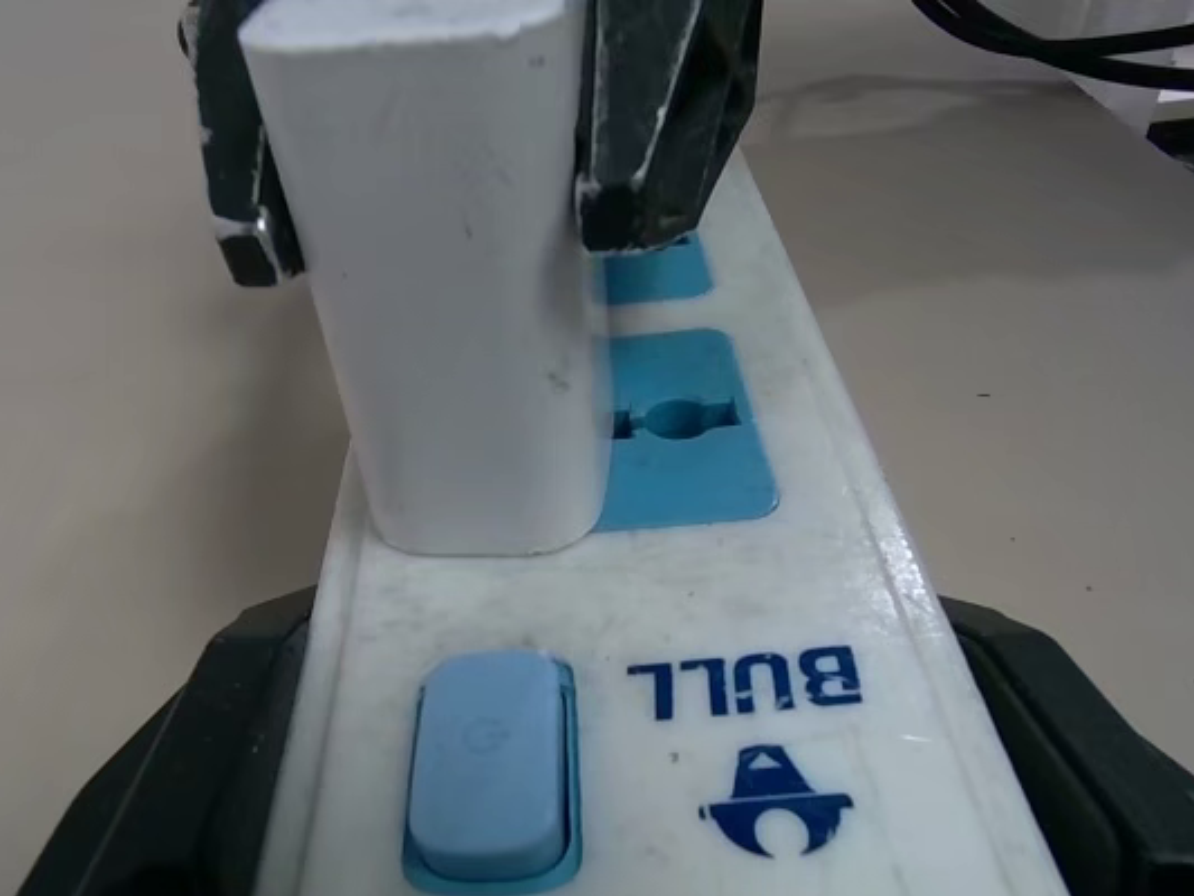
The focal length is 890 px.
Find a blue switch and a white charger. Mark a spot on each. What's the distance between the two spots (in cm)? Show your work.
Blue switch: pixel (493, 767), depth ≈ 6.5 cm
White charger: pixel (444, 267), depth ≈ 6.5 cm
Offset in the image plane ≈ 3.7 cm
Depth offset = 6.5 − 6.5 = 0.0 cm
Total distance = √(offset in the image plane² + depth offset²) = √(3.7² + 0.0²) = 3.7 cm
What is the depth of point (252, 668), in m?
0.079
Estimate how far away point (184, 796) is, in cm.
6.5
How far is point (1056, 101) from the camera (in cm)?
20.9
